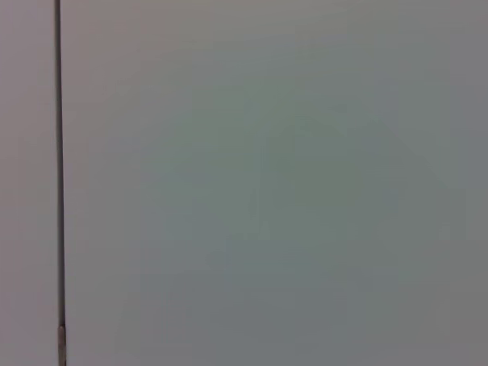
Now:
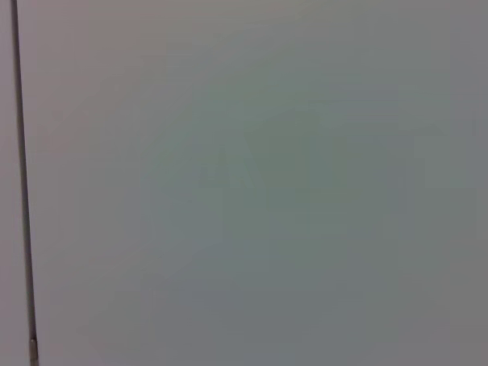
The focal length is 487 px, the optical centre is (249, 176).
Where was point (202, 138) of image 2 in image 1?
[228, 139]
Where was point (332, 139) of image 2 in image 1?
[353, 144]
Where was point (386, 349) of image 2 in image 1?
[400, 350]
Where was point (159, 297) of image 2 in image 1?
[182, 289]
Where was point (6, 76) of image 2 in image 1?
[49, 76]
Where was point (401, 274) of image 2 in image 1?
[416, 277]
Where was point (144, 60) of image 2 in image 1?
[178, 64]
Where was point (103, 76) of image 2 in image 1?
[139, 78]
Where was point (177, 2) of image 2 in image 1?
[210, 11]
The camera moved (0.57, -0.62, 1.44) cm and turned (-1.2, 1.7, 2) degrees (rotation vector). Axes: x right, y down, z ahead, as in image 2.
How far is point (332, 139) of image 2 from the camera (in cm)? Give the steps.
Match in image 1: (353, 144)
Lens distortion: small
Corrected for the turn = (353, 144) rotated by (1.2, -1.7, -2) degrees = (337, 131)
Disparity in y = 131 - 139 = -8 px, too small to triangulate
Depth by eye ≈ 29.9 cm
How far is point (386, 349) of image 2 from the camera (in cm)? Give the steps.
Match in image 1: (400, 350)
Lens distortion: small
Corrected for the turn = (400, 350) rotated by (1.2, -1.7, -2) degrees = (389, 332)
Disparity in y = 332 - 349 = -17 px
Pixels from centre = 332 - 176 = 156 px
Depth = (focal length * move down - pixels from centre * move ahead) / disparity = (487 * (-0.62) - 156 * 1.44) / (-17) = (-301.94 - 224.64) / (-17) = -526.58 / (-17) = 31.0 cm
